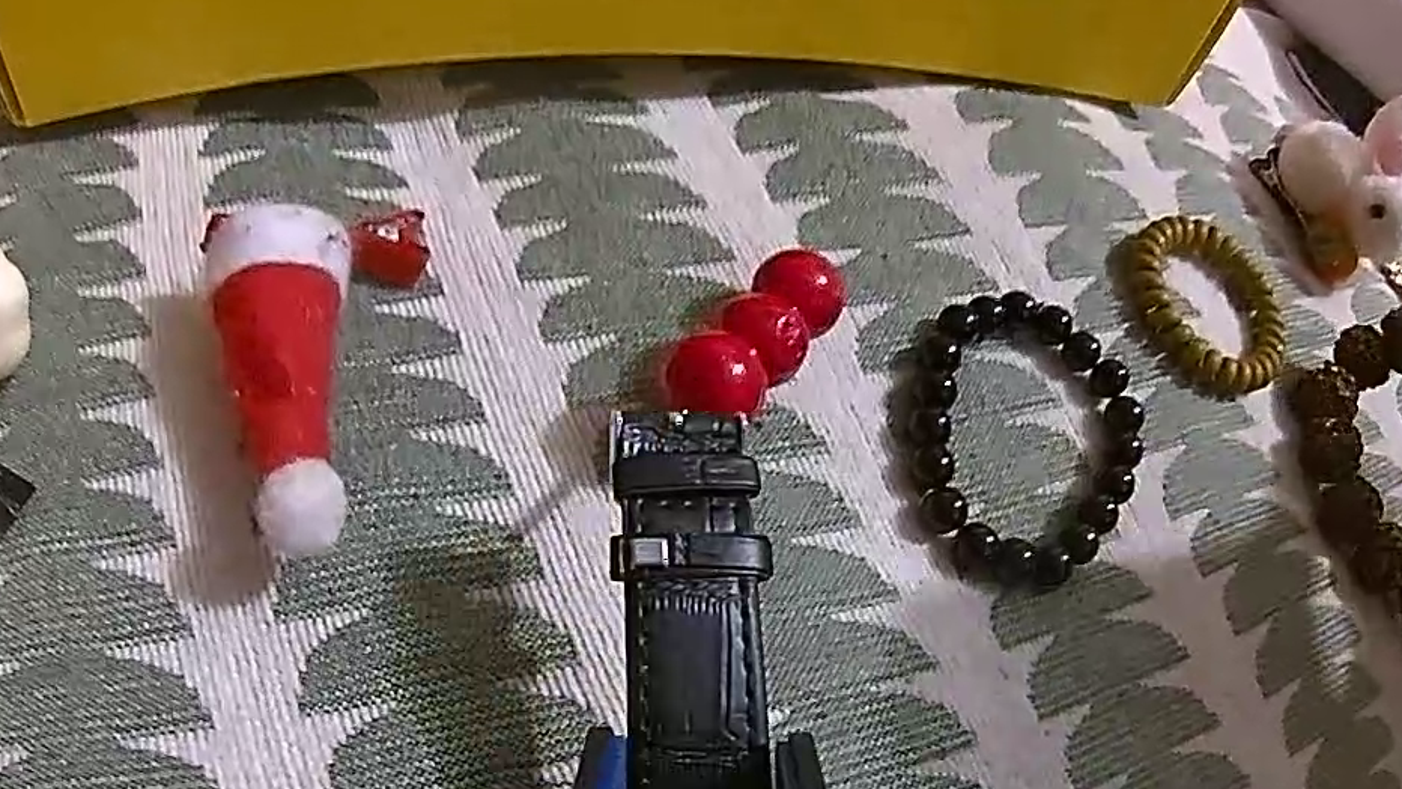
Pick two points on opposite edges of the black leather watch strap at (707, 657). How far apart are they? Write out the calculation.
True span ≈ 1.8 cm
Opposite edges: (624, 661), (762, 655)
Span in pixels = √((762 − 624)² + (661 − 655)²) = 138 px
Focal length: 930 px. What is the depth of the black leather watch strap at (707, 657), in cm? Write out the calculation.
Depth = focal length × true span ÷ span in pixels = 930 × 1.8 ÷ 138 = 12.1 cm
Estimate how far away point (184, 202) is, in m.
0.17
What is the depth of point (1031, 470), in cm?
19.6
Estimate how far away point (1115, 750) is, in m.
0.17
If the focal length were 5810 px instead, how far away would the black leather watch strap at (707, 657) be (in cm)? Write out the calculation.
Depth = focal length × true span ÷ span in pixels = 5810 × 1.8 ÷ 138 = 75.8 cm
